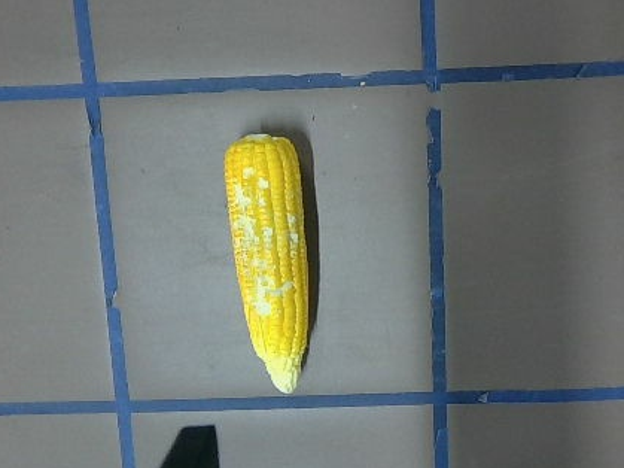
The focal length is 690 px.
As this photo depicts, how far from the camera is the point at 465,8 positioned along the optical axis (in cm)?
45.5

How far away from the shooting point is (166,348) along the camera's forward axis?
1.756 feet

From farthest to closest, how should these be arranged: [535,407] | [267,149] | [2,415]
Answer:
[2,415], [535,407], [267,149]

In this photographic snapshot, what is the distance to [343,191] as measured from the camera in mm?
494

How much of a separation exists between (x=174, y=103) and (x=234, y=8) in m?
0.08

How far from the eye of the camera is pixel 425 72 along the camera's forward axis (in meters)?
0.47

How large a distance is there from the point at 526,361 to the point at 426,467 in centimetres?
11.3

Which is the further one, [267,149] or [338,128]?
[338,128]

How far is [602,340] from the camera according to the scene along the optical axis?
50.0 centimetres

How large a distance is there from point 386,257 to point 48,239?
24.7cm

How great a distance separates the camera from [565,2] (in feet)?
1.47

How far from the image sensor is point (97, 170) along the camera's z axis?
508 millimetres

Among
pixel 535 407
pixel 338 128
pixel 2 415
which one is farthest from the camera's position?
pixel 2 415

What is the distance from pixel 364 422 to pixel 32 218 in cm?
28.8

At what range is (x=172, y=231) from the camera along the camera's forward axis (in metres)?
0.51

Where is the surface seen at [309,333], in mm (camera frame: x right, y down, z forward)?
(-2, 73, 521)

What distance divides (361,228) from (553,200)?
139 mm

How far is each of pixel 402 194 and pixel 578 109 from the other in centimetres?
13.6

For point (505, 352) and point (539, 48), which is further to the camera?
point (505, 352)

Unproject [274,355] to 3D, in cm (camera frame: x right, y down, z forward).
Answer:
(-2.5, 8.4, 48.8)

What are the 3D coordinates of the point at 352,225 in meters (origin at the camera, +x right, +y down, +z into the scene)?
(0.029, -0.006, 0.499)

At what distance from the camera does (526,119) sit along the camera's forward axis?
46.8cm

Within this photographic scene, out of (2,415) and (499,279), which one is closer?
(499,279)
